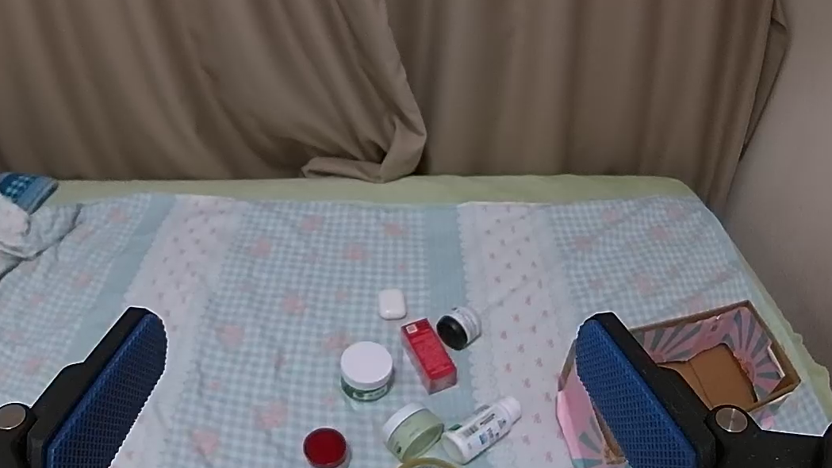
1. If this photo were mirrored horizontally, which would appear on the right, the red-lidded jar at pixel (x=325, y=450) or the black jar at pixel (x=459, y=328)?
The red-lidded jar.
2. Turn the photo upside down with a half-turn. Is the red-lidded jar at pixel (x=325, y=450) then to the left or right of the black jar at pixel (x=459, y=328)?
Right.
